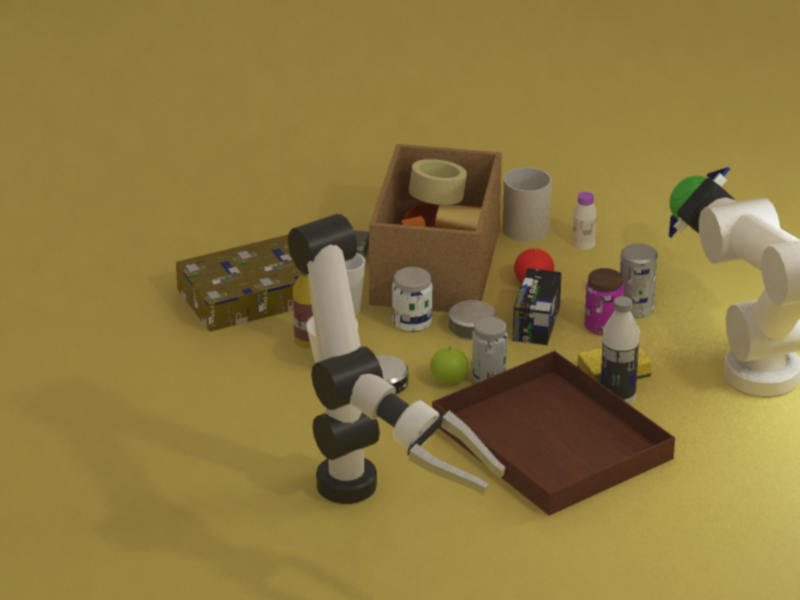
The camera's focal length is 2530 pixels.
the bottle seen at <621, 351> measured width	0.06m
bigger one among the jar seen at <488, 348> and the mug seen at <526, 204>	The mug
width (the jar seen at <488, 348>)	0.06m
